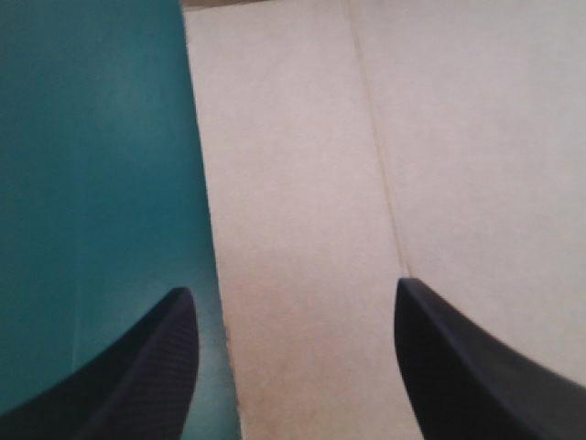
1. Is the gap between the camera and the box at (302, 229) smaller than 10 centimeters? Yes or no?
no
2. Give me the direct distance from point (471, 379) to the box at (302, 229). I need it in centimeters. Reply in plain English.
A string stretched from point (471, 379) to the box at (302, 229) would measure 19.0 centimeters.
3. Say whether point (411, 75) is located less than 44 centimeters from the camera that shot this. Yes or no?
yes
4. So how far away from us is the cover at (91, 165) in this picture? I need it in centimeters. Reply in plain English.
The cover at (91, 165) has a depth from the camera of 29.2 centimeters.
5. Distance, point (210, 244) to the cover at (91, 165)? I need it in centimeters. Reply in plain English.
The direct distance between point (210, 244) and the cover at (91, 165) works out to 9.6 centimeters.
